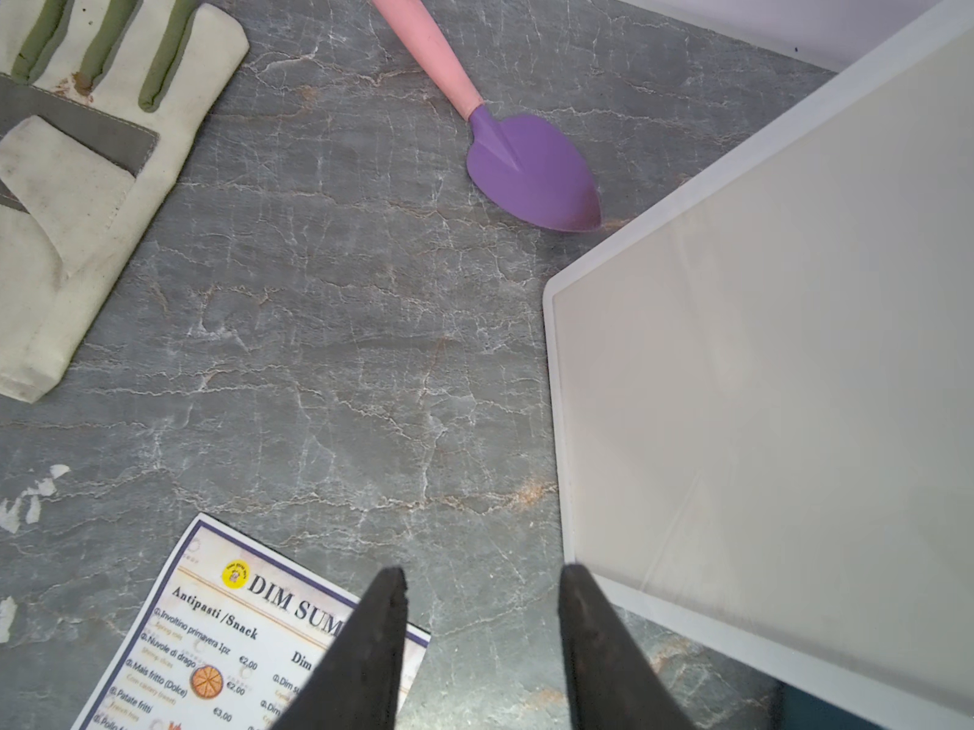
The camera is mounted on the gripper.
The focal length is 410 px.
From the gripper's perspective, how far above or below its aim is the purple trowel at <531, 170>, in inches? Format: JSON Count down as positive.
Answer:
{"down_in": -2.7}
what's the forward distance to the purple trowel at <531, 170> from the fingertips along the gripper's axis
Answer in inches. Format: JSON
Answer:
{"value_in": 9.5}
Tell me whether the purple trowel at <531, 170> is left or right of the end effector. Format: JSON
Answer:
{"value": "right"}
